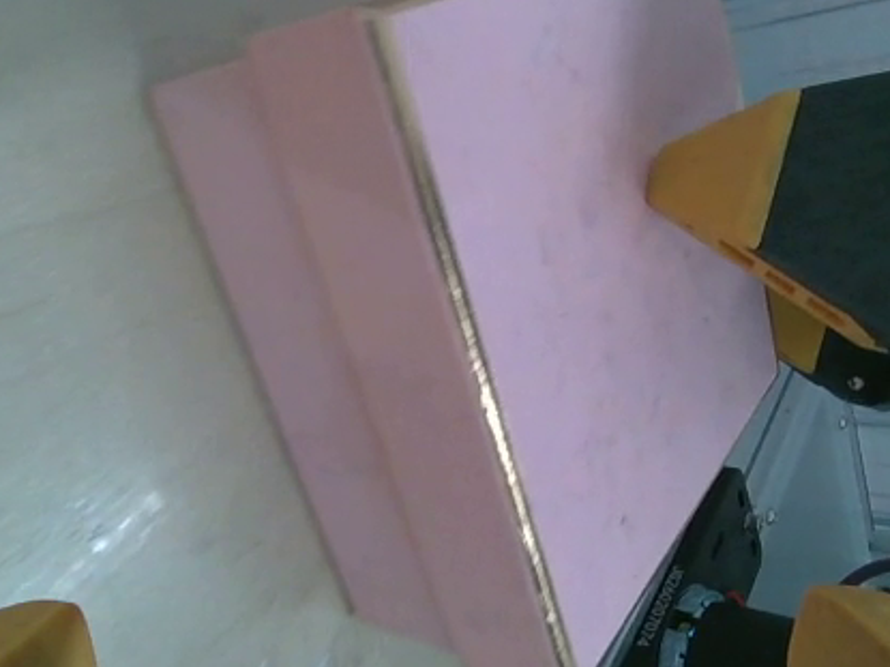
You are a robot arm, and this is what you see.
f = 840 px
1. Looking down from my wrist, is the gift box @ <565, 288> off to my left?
No
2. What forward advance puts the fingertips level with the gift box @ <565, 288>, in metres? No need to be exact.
0.09
